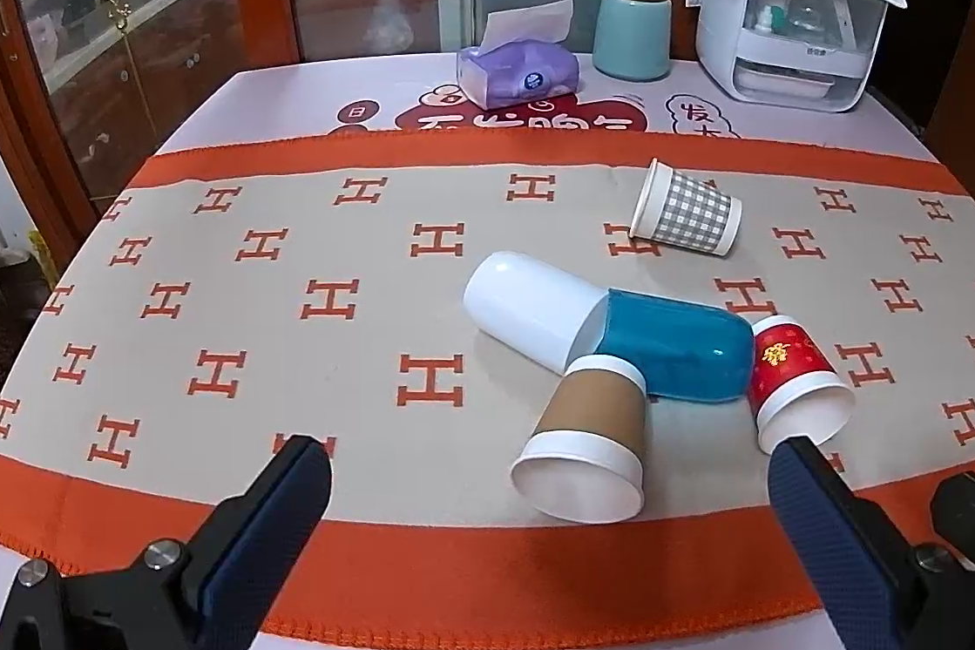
Would a gripper entering from the right border of the photo reach the blue translucent plastic cup at column 694, row 352 sooner than one entering from the left border?
[a] no [b] yes
b
Would pushing the blue translucent plastic cup at column 694, row 352 to the left, as seen from the camera, move it toward the white plastic cup at column 545, row 312?
[a] no [b] yes
b
